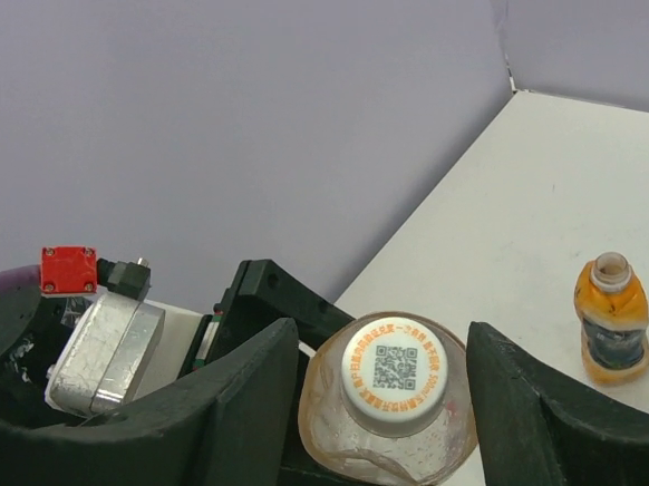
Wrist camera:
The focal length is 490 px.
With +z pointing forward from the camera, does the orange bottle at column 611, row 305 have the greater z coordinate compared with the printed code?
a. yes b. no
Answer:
a. yes
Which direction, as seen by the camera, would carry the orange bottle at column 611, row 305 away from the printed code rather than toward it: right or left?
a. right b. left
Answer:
a. right
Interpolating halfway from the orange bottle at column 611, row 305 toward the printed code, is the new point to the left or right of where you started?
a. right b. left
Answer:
b. left
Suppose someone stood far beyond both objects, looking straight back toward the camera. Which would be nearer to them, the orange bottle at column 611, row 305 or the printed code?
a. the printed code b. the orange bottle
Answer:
b. the orange bottle
